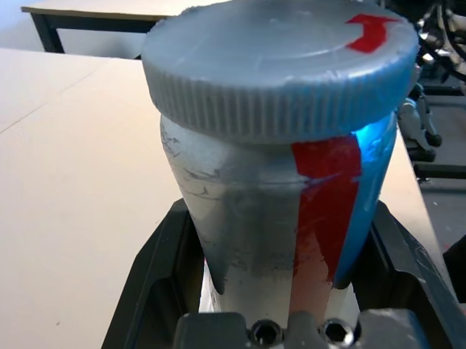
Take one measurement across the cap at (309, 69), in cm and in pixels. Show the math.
True span ≈ 5.0 cm
Edge pixels: (144, 69), (413, 69)
Span in pixels = 413 − 144 = 269 px
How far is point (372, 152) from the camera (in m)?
0.06
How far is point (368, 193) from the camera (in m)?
0.07
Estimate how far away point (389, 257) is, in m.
0.08
